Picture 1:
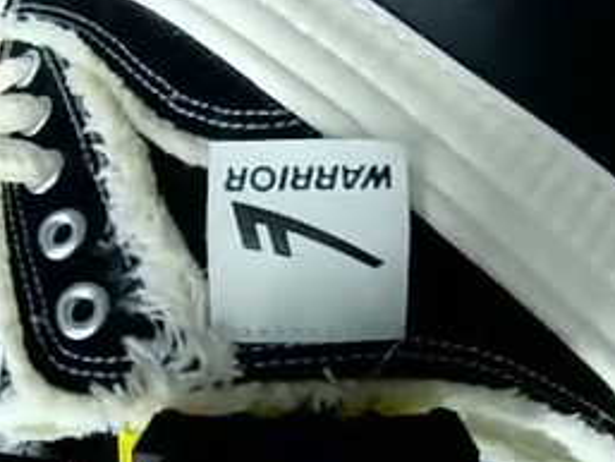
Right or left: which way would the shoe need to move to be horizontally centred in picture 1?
right
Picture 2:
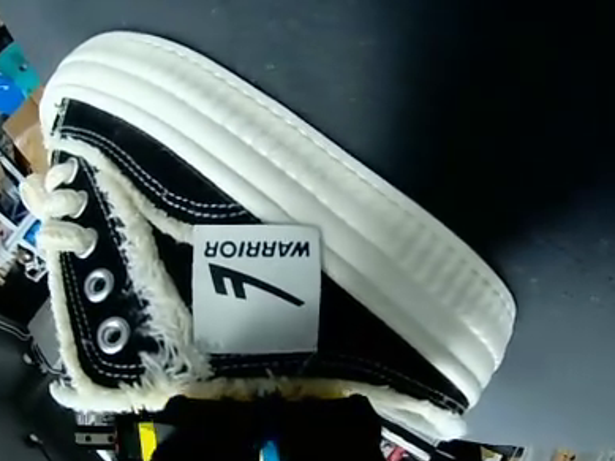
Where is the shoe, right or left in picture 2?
left
